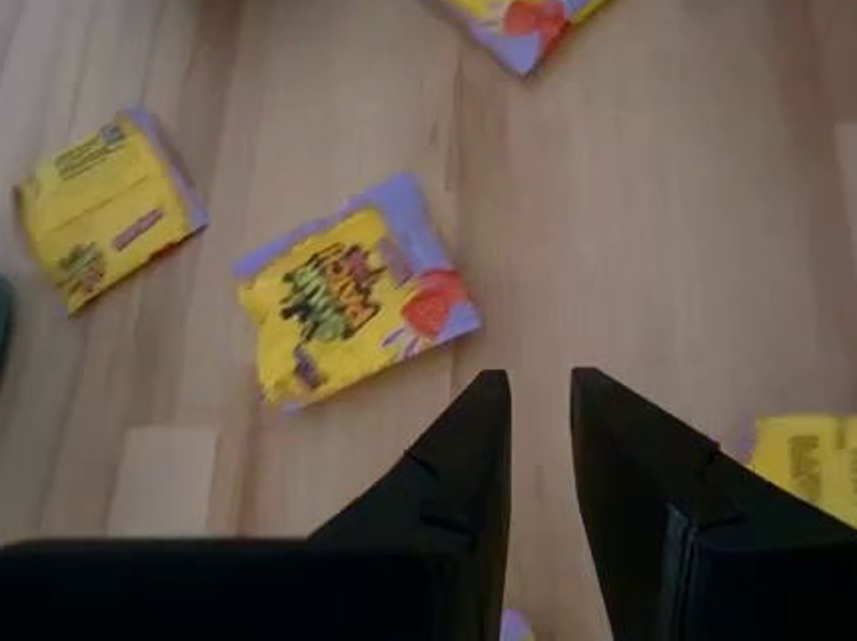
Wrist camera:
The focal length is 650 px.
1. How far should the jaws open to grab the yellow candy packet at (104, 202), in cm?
7.3 centimeters
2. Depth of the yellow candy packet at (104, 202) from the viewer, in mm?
285 millimeters
